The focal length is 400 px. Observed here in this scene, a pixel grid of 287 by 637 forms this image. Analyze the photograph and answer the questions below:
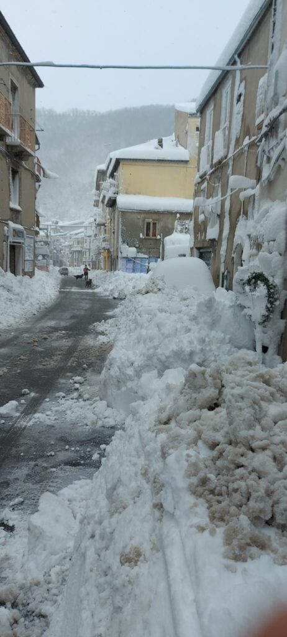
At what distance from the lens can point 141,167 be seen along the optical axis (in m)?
34.2

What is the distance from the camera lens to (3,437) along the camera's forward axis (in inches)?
207

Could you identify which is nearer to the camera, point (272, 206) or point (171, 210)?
point (272, 206)

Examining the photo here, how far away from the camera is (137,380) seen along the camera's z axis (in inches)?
229

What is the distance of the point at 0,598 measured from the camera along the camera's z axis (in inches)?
112

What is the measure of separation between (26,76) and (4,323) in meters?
13.9

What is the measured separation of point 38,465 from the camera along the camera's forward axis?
462 cm

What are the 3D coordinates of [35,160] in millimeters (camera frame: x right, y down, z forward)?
(-5991, -8737, 22109)

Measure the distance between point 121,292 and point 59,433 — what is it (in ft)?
56.4

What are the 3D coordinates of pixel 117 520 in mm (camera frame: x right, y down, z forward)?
(-177, 1359, 2689)

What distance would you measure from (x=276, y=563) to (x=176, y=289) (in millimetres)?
7750

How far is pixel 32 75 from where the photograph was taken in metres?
20.1

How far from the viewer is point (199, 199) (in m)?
14.3

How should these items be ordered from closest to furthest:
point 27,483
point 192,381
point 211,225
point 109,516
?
point 109,516
point 192,381
point 27,483
point 211,225

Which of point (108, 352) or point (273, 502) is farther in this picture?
point (108, 352)

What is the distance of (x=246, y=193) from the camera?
9594 mm

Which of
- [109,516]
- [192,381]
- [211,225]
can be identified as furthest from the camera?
[211,225]

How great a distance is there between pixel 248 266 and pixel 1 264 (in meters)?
13.1

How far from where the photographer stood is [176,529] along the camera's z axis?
87.4 inches

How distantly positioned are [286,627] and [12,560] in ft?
7.85

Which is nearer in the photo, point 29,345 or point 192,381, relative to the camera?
point 192,381

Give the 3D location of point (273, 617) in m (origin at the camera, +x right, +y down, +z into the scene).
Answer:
(0.53, 1.21, 1.62)

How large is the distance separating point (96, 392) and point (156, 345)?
1531 millimetres
